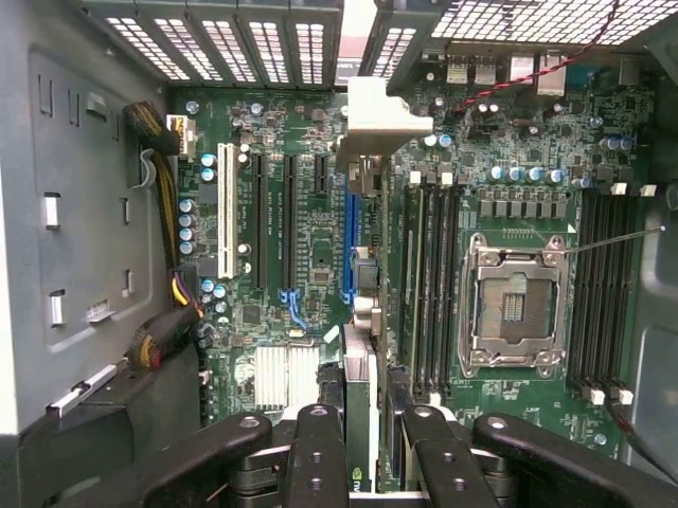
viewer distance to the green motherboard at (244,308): 284 mm
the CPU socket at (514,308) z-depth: 290 mm
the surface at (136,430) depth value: 180 mm
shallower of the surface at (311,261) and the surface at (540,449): The surface at (540,449)
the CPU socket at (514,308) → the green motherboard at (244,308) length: 187 mm
